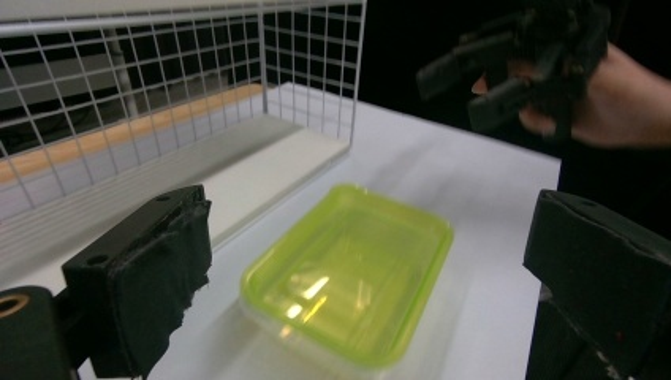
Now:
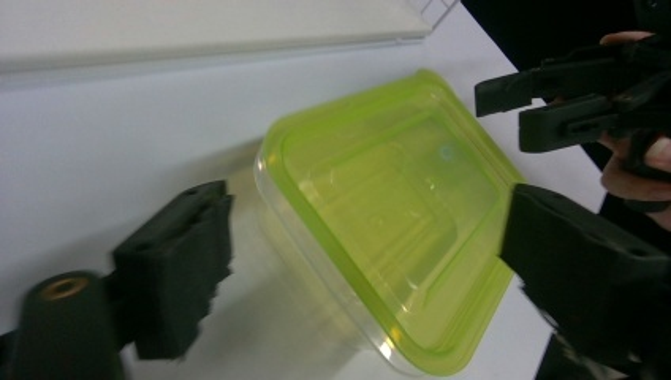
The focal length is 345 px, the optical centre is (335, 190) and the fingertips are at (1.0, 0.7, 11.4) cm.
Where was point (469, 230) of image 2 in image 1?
[428, 267]
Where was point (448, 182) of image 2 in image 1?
[397, 248]
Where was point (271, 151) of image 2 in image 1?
[249, 297]
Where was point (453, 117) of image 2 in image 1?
[370, 204]
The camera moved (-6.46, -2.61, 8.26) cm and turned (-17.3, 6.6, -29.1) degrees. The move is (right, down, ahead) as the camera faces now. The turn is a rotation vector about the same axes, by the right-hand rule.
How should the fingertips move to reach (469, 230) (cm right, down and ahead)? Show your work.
In image 1: (428, 267)
Lens distortion: small
Without the rotation = (428, 267) rotated by (17.3, -6.6, 29.1) degrees = (364, 189)
Parallax in x = 364 - 469 = -105 px
Pixels from centre = 364 - 335 = 29 px
Depth = (focal length * move right - pixels from centre * move ahead) / parallax = (345 * (-6.46) - 29 * 8.26) / (-105) = (-2228.7 - 239.54) / (-105) = -2468.24 / (-105) = 23.5 cm
Right of the camera = (x - centre x) * depth / focal length = (469 - 335) * 23.5 / 345 = 9.1 cm
Down from the camera = (y - centre y) * depth / focal length = (230 - 190) * 23.5 / 345 = 2.7 cm
Offset = (right, down, depth) - fingertips = (9.1, 2.7, 23.5) - (1.0, 0.7, 11.4) = (8.1, 2.0, 12.1) cm
Between the fingers? no
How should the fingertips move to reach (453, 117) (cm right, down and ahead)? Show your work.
In image 1: (370, 204)
Lens distortion: small
Without the rotation = (370, 204) rotated by (17.3, -6.6, 29.1) degrees = (347, 108)
Parallax in x = 347 - 453 = -106 px
Pixels from centre = 347 - 335 = 12 px
Depth = (focal length * move right - pixels from centre * move ahead) / parallax = (345 * (-6.46) - 12 * 8.26) / (-106) = (-2228.7 - 99.12) / (-106) = -2327.82 / (-106) = 22.0 cm
Right of the camera = (x - centre x) * depth / focal length = (453 - 335) * 22.0 / 345 = 7.5 cm
Down from the camera = (y - centre y) * depth / focal length = (117 - 190) * 22.0 / 345 = -4.7 cm
Offset = (right, down, depth) - fingertips = (7.5, -4.7, 22.0) - (1.0, 0.7, 11.4) = (6.5, -5.4, 10.6) cm
Between the fingers? no
